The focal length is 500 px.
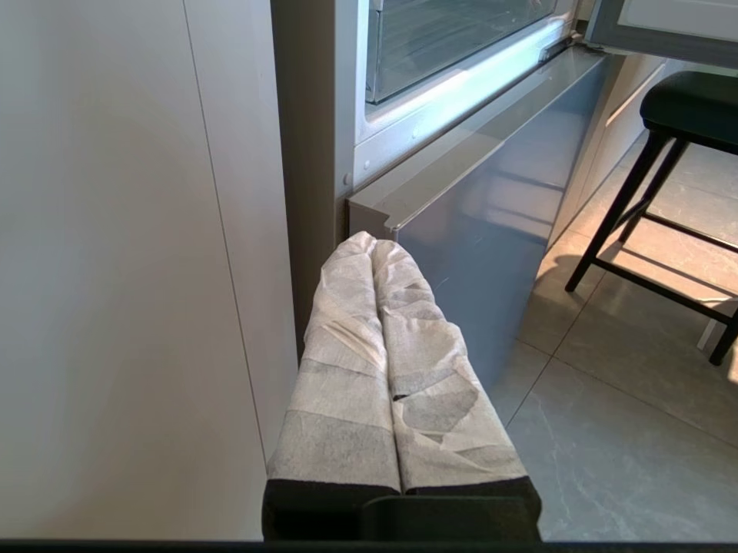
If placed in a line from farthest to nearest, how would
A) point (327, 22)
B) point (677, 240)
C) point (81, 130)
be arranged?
point (677, 240) → point (327, 22) → point (81, 130)

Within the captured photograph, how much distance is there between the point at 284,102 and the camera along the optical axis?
37.9 cm

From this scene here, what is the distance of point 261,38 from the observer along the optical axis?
30.9 centimetres

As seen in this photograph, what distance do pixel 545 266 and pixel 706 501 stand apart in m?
0.737

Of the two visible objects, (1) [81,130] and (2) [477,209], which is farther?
(2) [477,209]

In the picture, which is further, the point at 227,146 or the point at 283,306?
the point at 283,306

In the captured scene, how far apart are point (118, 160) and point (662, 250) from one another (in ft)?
5.843

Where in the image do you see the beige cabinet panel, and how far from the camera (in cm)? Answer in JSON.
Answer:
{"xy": [27, 269], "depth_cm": 24.3}

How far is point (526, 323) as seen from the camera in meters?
1.414

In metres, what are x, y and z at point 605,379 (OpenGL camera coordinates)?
(0.578, -0.254, -1.287)

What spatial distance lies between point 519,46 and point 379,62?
28.8 centimetres

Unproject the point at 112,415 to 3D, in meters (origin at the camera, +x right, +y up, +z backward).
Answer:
(-0.182, -0.099, -0.338)

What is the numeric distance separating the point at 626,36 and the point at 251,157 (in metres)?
0.612

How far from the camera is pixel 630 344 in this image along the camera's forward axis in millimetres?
1379

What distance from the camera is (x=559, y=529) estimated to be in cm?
100.4

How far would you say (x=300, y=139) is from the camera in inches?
15.52

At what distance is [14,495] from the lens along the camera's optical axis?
29.3cm

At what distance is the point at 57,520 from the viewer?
0.333m
